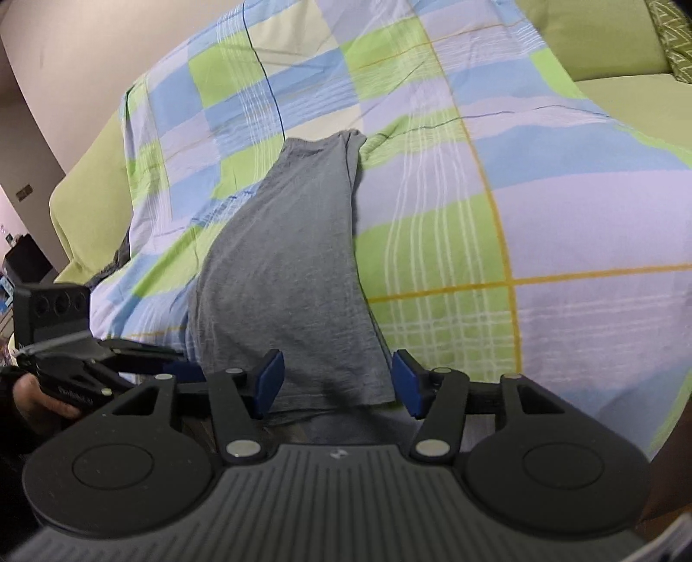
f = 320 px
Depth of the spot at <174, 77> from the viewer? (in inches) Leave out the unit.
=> 25
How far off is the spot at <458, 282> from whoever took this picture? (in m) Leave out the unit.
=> 0.18
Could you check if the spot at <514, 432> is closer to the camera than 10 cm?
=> Yep.
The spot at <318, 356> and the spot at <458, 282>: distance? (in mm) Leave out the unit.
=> 104
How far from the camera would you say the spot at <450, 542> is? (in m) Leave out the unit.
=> 0.03
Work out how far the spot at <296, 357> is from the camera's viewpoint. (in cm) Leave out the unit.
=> 23
